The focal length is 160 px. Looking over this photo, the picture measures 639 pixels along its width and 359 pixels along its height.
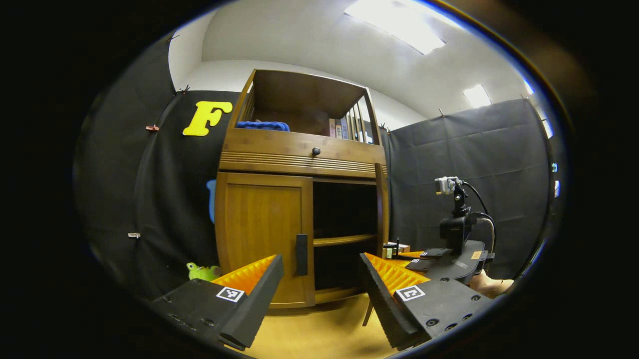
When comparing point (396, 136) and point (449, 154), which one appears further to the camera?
point (396, 136)

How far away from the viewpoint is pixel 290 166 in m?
0.46

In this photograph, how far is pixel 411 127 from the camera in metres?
1.33

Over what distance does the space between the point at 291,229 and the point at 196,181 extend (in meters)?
0.68

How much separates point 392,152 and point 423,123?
48.1 cm

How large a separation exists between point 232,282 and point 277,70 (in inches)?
35.05

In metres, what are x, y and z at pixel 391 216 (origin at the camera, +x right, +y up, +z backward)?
(0.675, -0.374, -1.321)

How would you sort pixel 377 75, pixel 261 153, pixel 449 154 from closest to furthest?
1. pixel 261 153
2. pixel 449 154
3. pixel 377 75

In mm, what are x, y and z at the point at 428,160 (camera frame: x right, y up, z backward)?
(957, 201, -1134)

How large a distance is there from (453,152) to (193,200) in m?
1.85

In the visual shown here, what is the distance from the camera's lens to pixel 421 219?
1.08 m

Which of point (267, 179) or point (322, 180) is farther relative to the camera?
point (322, 180)

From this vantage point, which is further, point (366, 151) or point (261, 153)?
point (366, 151)

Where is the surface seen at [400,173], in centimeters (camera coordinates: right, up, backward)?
(77.5, 7.5, -135.6)

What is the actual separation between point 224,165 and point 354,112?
0.81 m

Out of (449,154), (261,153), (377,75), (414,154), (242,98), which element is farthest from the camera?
(377,75)

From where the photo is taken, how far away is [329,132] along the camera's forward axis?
2.841 feet

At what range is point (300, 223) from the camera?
43.6 centimetres

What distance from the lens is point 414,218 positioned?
44.84 inches

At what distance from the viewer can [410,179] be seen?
125.5cm

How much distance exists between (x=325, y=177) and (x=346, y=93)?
0.64 metres

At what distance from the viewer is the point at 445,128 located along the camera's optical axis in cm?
100.8

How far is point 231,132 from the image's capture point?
0.43 meters
